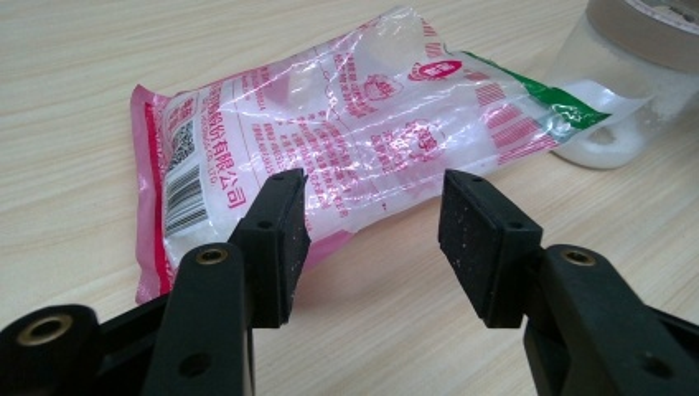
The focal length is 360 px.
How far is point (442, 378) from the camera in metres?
0.153

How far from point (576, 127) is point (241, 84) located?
0.150 m

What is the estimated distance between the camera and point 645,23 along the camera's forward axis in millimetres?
177

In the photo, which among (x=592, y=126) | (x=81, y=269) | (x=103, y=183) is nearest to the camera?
(x=592, y=126)

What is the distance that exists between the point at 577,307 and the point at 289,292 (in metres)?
0.057

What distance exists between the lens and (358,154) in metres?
0.150

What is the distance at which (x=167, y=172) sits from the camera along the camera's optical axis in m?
0.169

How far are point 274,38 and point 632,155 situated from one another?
26.8cm

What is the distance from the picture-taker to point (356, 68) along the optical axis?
17.6 centimetres

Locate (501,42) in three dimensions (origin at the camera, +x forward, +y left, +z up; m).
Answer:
(0.319, -0.139, 0.140)

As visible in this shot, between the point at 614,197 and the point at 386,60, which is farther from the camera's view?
the point at 614,197

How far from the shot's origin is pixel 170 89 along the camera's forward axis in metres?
0.244

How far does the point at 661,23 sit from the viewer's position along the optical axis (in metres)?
0.171

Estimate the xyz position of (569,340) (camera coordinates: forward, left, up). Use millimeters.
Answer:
(59, -37, -24)

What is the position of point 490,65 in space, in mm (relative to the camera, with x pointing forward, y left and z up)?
(185, -74, 69)

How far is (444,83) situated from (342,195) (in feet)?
0.255

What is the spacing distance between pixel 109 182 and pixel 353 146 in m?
0.142

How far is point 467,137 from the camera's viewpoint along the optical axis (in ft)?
0.511

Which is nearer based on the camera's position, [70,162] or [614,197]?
[70,162]

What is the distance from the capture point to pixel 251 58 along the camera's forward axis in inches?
10.70

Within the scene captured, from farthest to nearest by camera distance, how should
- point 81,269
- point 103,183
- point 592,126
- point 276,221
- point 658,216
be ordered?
point 658,216
point 103,183
point 81,269
point 592,126
point 276,221

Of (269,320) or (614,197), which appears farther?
(614,197)
